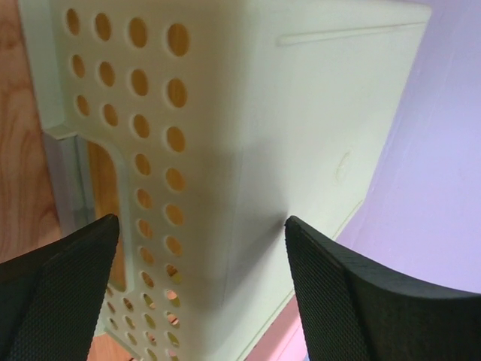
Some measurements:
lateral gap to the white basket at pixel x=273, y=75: right 2.4 cm
